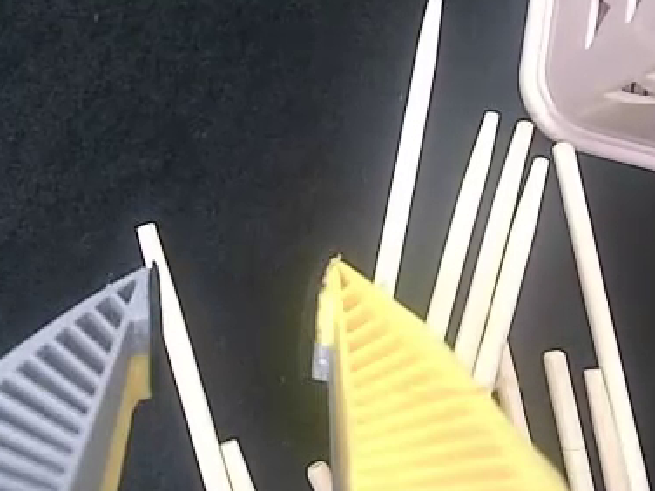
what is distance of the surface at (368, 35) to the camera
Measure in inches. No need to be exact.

roughly 9 inches

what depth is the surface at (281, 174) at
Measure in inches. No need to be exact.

roughly 8 inches

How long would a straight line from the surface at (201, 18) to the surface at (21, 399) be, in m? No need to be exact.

roughly 0.14 metres

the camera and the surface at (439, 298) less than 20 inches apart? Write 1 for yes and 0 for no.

1

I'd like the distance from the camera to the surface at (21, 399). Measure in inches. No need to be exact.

roughly 4 inches

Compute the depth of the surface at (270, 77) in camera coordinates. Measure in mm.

roughly 211 millimetres

